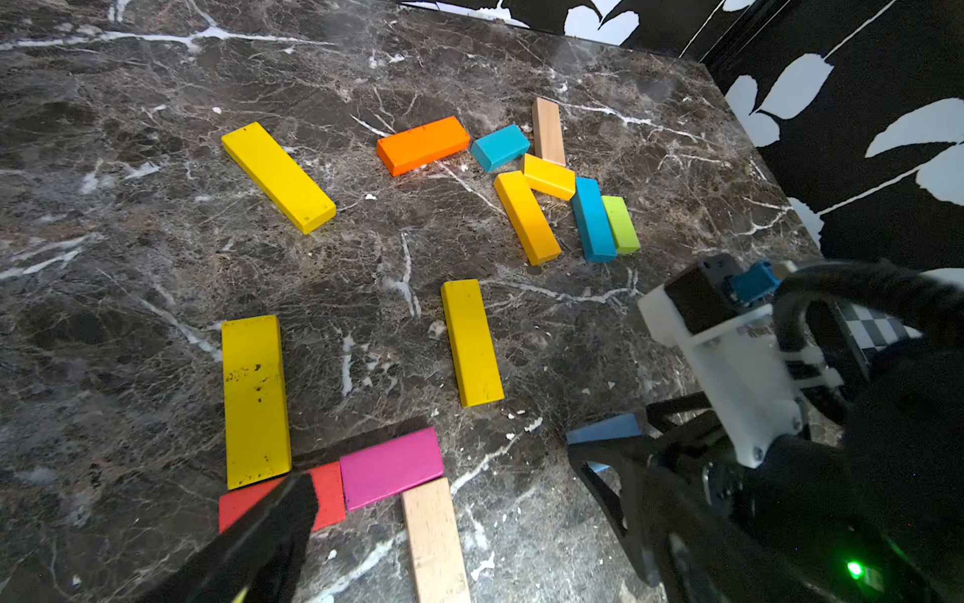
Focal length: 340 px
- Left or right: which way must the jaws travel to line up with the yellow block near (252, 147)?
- Left, I think.
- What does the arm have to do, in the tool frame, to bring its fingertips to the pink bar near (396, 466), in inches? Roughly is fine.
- It's 2 inches to the left, 4 inches down and 3 inches forward.
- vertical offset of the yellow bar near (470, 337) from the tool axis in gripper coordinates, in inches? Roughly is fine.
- Move 2 inches down.
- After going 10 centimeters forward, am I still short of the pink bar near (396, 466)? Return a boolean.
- false
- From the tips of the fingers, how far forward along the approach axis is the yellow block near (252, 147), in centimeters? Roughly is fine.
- Around 21 centimeters to go.
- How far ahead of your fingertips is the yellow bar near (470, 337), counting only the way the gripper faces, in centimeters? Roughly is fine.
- Around 15 centimeters forward.
